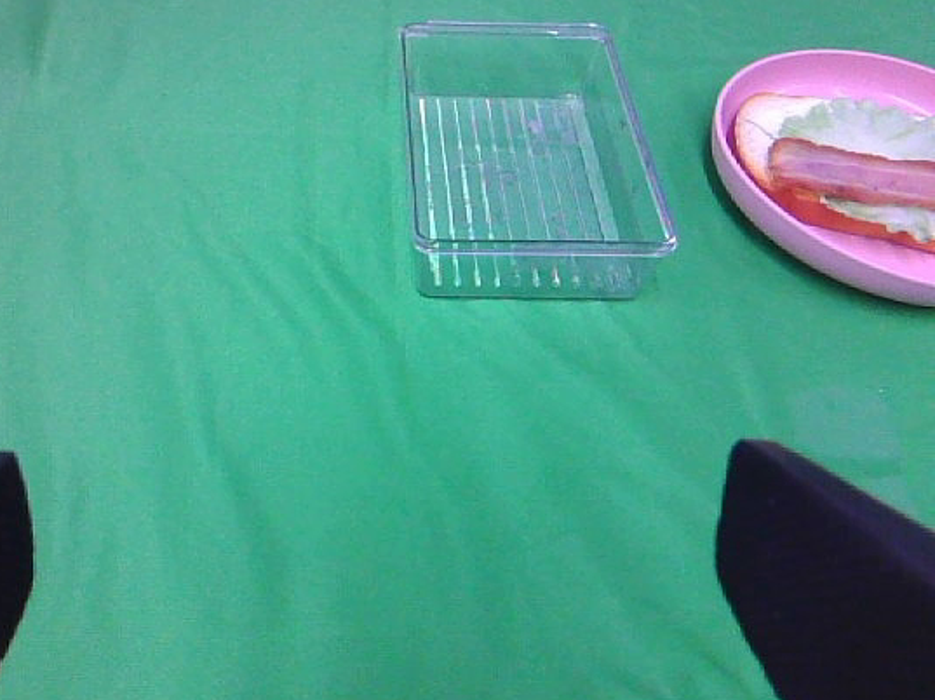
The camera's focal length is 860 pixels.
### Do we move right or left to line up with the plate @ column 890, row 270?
right

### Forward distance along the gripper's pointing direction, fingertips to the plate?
around 12.6 inches

